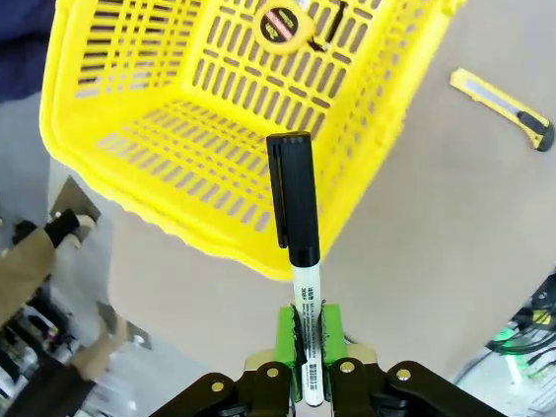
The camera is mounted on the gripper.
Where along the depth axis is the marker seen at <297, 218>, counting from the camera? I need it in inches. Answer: 4.8
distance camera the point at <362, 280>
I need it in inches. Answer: 18.0
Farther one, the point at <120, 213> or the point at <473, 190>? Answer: point at <120, 213>
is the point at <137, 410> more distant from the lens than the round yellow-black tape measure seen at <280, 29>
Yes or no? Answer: yes
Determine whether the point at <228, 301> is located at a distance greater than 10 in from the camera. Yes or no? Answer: yes
